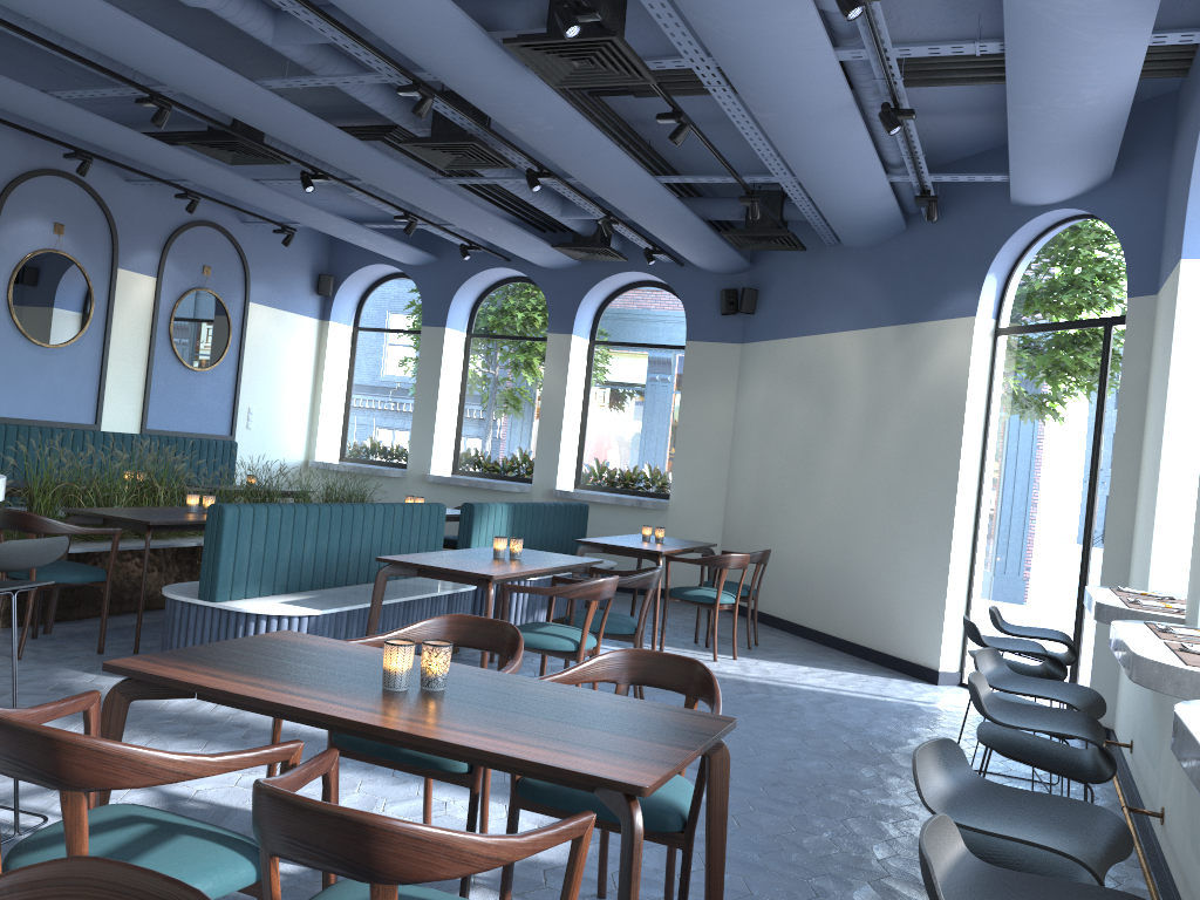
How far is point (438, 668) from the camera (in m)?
2.619
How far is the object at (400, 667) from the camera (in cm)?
261.6
